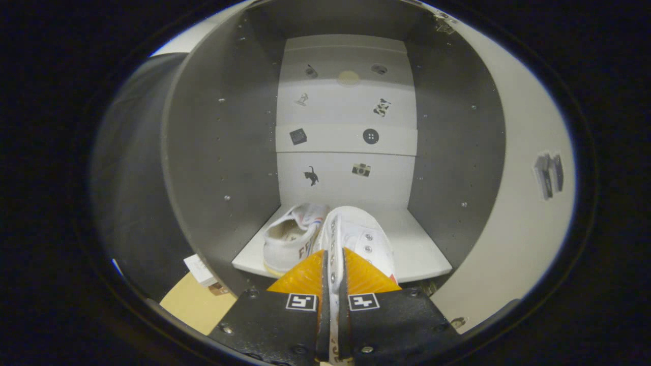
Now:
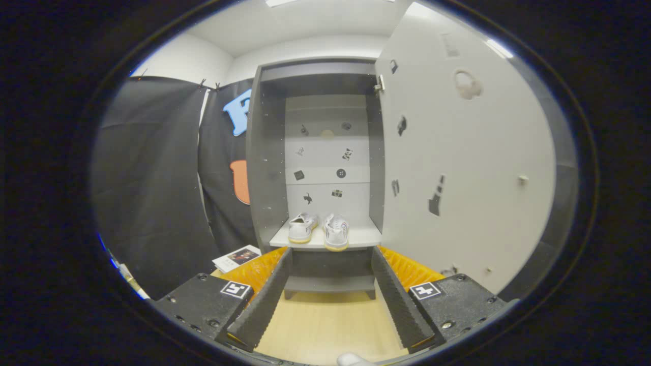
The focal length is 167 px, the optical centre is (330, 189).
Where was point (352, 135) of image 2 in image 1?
[388, 82]
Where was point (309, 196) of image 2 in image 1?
[314, 172]
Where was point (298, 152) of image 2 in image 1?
[299, 101]
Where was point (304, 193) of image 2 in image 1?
[306, 167]
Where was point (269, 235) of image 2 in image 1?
[233, 247]
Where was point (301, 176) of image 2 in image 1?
[301, 138]
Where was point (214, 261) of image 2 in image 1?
[186, 261]
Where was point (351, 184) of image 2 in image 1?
[386, 155]
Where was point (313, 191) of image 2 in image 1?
[320, 164]
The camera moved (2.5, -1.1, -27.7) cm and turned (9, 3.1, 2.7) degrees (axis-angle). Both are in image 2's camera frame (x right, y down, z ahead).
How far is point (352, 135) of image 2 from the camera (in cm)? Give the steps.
Match in image 1: (388, 82)
Lens distortion: too large to triangulate
Depth: about 64.4 cm
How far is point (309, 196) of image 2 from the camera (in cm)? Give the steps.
Match in image 1: (314, 172)
Lens distortion: small
Without the rotation = (314, 172) rotated by (-9, -3.1, -2.7) degrees = (305, 199)
Parallax in x = 305 - 309 = -4 px, too small to triangulate
Depth: about 67.5 cm
